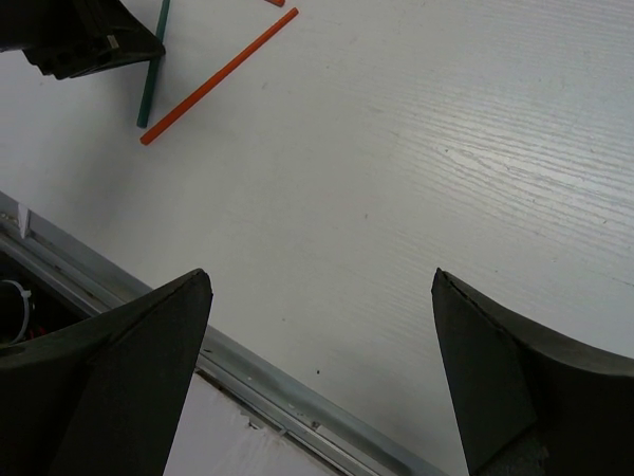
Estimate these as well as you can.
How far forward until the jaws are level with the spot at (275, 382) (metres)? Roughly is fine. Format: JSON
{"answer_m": 0.03}

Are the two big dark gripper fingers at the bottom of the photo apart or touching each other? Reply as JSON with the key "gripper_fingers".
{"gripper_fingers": "apart"}

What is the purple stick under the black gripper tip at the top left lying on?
The stick there is dark green, not purple; it's on a pale tabletop.

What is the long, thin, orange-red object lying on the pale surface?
A thin stick or rod

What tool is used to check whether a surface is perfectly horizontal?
A spirit level

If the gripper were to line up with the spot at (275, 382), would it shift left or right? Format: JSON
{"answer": "left"}

